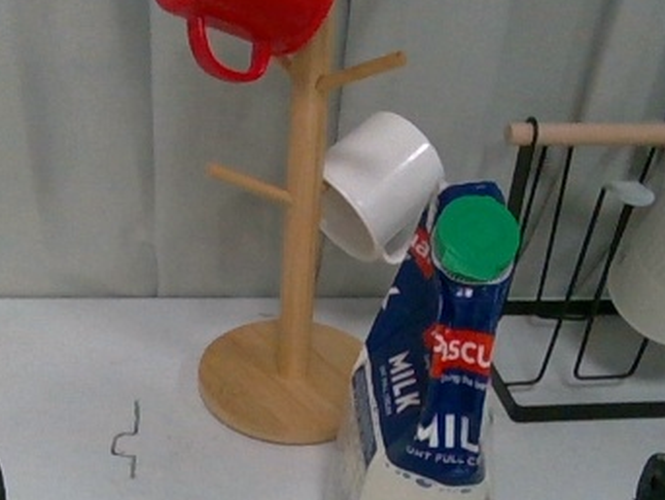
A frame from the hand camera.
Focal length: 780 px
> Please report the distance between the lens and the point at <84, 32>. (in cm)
Approximately 47.5 cm
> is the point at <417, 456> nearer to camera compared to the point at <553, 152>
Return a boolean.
True
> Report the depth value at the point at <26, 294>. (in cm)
Approximately 59.0 cm
